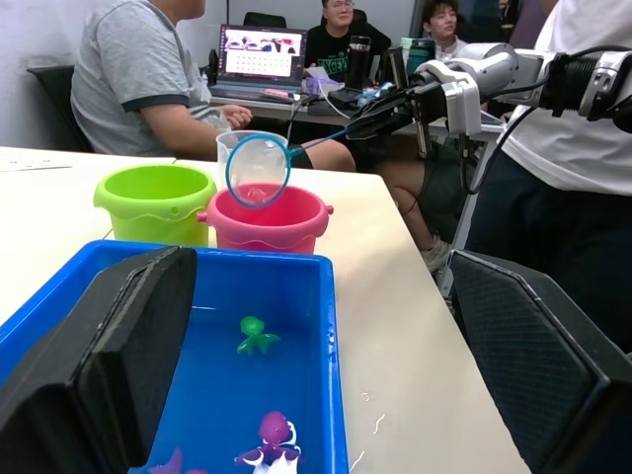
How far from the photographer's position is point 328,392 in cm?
20.6

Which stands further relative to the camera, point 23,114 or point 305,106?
point 305,106

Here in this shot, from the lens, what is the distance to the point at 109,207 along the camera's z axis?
0.364 meters

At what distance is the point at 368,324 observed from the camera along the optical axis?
0.372 meters

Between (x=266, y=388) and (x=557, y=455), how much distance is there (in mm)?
236

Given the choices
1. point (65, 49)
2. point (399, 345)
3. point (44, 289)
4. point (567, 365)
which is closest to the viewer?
point (567, 365)

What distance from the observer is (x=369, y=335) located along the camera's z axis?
357 millimetres

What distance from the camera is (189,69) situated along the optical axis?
100.0 cm

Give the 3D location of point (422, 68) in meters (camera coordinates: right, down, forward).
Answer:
(0.119, -0.184, 0.422)

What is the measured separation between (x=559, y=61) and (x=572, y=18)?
12.2 cm

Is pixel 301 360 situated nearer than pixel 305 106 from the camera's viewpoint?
Yes

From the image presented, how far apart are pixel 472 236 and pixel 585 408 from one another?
82.7 centimetres

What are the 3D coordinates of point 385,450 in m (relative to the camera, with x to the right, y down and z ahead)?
(0.048, 0.141, 0.255)

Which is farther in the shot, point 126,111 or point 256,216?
point 126,111

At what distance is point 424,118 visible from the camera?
1.305 ft

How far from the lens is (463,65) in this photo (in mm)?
401

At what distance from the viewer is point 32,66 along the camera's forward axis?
878 millimetres

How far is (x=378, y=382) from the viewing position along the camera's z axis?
0.307 metres

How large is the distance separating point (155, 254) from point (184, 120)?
900 mm

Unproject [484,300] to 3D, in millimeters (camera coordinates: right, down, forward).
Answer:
(36, 14, 83)

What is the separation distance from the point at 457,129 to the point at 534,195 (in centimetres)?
38.8

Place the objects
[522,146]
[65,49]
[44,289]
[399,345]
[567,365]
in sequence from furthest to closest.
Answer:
[65,49] → [522,146] → [399,345] → [44,289] → [567,365]

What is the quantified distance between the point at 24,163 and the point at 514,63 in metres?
0.757
